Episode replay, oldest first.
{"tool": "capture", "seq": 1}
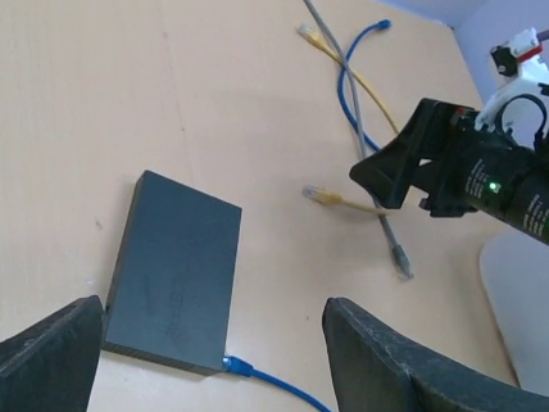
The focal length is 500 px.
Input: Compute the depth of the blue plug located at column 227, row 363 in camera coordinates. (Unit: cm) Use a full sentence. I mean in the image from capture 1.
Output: Measured from the camera, the blue plug located at column 227, row 363 is 40.6 cm away.
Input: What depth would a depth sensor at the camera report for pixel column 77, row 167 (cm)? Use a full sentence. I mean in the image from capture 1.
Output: The distance from the camera to pixel column 77, row 167 is 42.5 cm.
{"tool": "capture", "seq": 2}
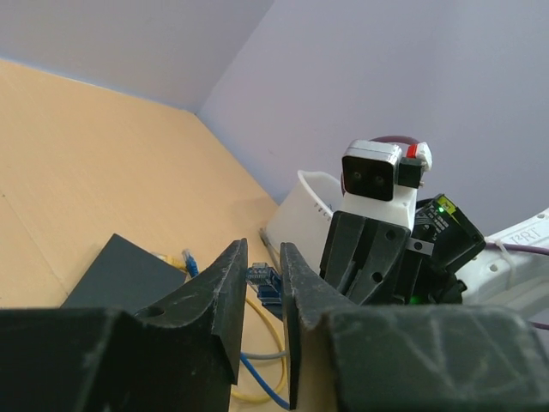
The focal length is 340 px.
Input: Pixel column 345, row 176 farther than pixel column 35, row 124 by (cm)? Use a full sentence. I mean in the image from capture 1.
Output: The range offset of pixel column 345, row 176 beyond pixel column 35, row 124 is 19.2 cm.
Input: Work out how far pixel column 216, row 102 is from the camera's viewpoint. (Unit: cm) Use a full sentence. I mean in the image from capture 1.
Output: The image puts pixel column 216, row 102 at a depth of 55.0 cm.
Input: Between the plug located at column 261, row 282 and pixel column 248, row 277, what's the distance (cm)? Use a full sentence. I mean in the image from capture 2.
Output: A string stretched from the plug located at column 261, row 282 to pixel column 248, row 277 would measure 0.6 cm.
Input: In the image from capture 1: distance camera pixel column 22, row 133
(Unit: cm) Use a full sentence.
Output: The camera sees pixel column 22, row 133 at a depth of 41.0 cm.
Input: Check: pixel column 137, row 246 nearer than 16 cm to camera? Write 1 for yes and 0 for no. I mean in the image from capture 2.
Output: 0
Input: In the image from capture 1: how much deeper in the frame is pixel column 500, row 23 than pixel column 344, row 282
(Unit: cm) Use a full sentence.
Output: How much farther pixel column 500, row 23 is than pixel column 344, row 282 from the camera: 38.5 cm.
